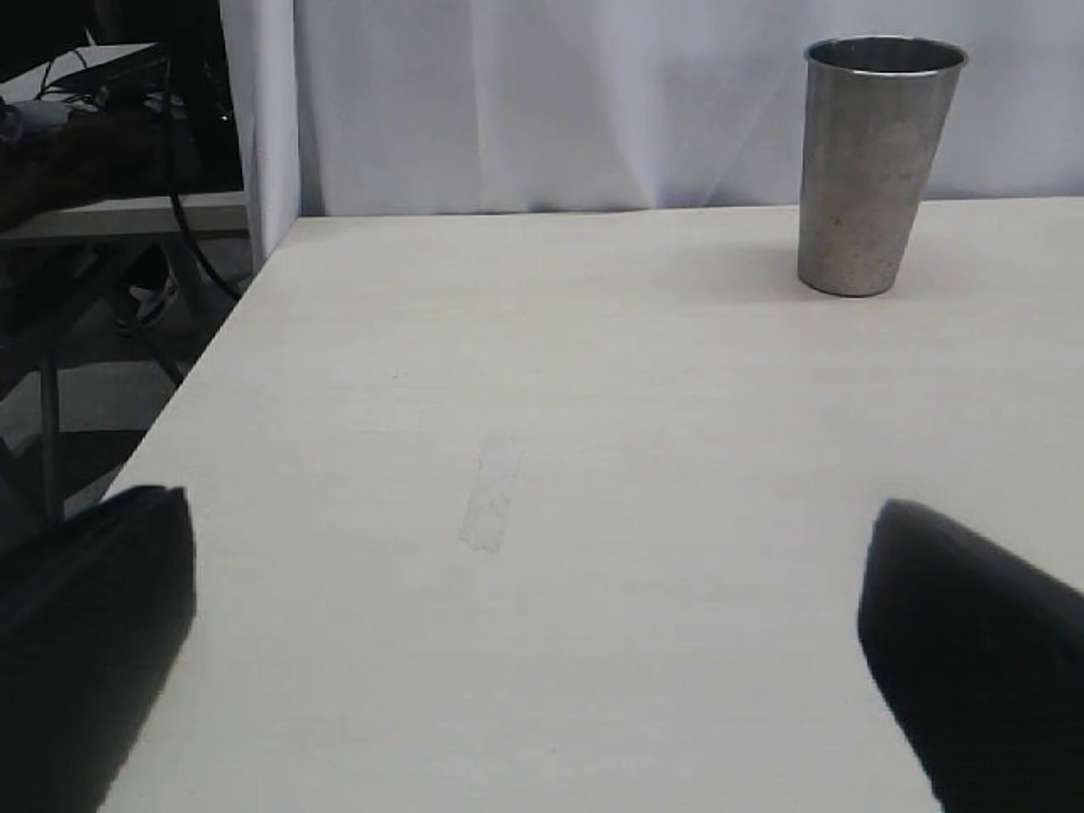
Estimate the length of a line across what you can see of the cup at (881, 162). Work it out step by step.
Actual size ≈ 15.8 cm
Endpoints: (876, 293), (887, 36)
Size in the image = √((887 - 876)² + (293 - 36)²) = 257 px
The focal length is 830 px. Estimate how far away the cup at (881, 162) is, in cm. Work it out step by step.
Distance = focal length × actual size / size in the image = 830 × 15.8 / 257 = 51.0 cm
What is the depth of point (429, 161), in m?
0.674
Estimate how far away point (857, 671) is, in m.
0.314
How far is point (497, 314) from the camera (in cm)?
55.5
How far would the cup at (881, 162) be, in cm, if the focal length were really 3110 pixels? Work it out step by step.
Distance = focal length × actual size / size in the image = 3110 × 15.8 / 257 = 191.2 cm
